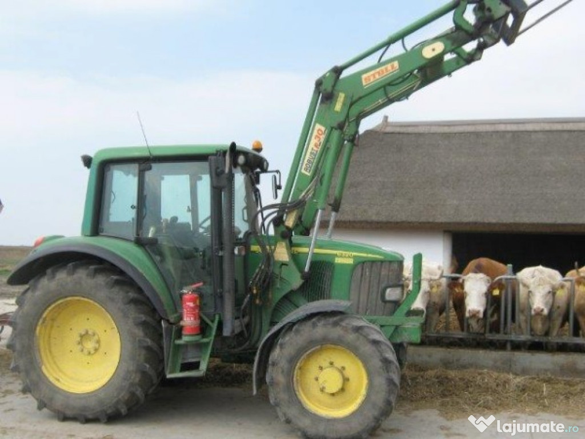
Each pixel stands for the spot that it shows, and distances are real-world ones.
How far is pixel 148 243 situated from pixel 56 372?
1416 mm

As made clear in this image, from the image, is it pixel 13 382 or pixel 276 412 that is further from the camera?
pixel 13 382

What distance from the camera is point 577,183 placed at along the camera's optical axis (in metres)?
16.6

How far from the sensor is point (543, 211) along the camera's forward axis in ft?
51.9

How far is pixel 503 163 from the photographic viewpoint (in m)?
17.8

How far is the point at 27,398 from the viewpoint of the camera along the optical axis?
7133 mm

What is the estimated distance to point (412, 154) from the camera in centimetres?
1864

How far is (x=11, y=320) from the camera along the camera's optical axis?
254 inches

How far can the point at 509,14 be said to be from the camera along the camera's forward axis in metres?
6.62

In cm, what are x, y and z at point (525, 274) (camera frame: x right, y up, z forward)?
(322, -75, 991)

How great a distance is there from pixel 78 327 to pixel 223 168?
1.96 metres

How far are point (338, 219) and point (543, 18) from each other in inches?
400

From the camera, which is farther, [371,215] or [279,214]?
[371,215]

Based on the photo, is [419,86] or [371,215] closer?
[419,86]

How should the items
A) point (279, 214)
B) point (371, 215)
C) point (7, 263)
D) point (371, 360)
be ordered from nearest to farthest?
point (371, 360), point (279, 214), point (371, 215), point (7, 263)

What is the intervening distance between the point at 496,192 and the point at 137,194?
11.8 meters

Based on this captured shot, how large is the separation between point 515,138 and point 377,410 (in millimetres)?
14685

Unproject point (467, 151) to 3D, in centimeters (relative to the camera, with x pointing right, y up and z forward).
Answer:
(452, 175, 1853)

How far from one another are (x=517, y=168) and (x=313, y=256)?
12169 mm

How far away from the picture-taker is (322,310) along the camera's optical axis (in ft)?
19.3

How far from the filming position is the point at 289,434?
6.05 metres

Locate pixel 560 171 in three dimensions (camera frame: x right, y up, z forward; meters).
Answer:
(6.43, 1.16, 17.23)

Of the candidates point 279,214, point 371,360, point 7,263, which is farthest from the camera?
point 7,263
